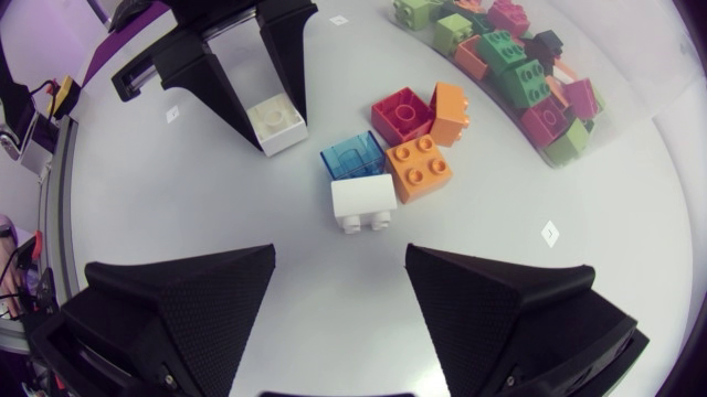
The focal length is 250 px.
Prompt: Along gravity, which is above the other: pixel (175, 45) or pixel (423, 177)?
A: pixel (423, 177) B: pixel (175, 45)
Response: B: pixel (175, 45)

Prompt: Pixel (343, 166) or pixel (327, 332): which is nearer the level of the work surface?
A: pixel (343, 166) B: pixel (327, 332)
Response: B: pixel (327, 332)

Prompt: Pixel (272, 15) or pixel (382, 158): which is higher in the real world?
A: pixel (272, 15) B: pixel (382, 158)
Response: A: pixel (272, 15)

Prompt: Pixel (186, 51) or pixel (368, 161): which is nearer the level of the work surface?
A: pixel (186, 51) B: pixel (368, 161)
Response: B: pixel (368, 161)

